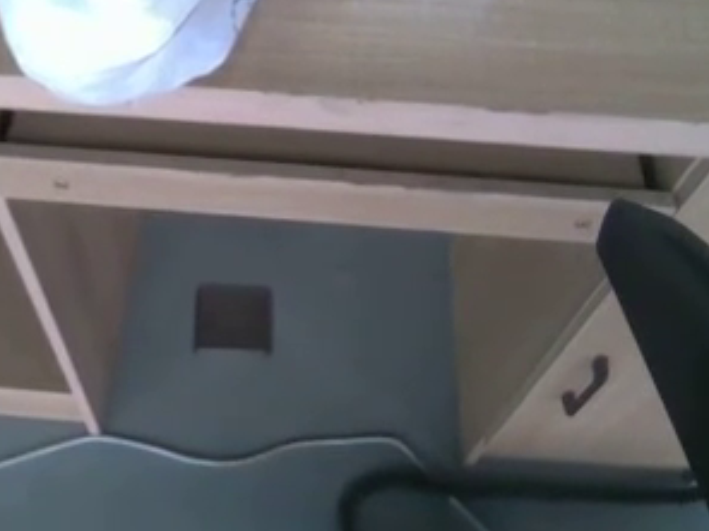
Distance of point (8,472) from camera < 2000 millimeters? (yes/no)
yes

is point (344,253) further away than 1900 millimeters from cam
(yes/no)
no

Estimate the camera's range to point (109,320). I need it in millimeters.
about 1071 millimeters

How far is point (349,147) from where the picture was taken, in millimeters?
about 573 millimeters

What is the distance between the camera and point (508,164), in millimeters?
about 605 millimeters

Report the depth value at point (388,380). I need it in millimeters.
about 1185 millimeters

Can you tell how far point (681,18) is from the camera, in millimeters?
about 561 millimeters

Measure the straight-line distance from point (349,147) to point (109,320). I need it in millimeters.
about 618 millimeters

